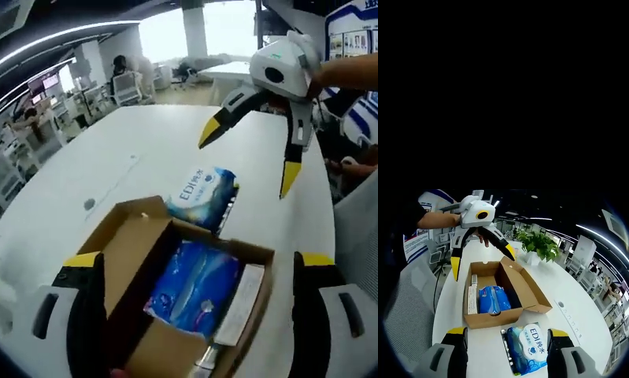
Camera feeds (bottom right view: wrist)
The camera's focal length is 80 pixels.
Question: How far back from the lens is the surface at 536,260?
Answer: 26 inches

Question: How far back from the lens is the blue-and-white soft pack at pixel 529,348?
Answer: 6 inches

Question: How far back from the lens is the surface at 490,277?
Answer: 17 inches

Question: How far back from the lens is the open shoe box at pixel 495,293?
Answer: 11 inches

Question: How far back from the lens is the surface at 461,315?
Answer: 10 inches

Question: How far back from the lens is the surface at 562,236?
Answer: 164 inches

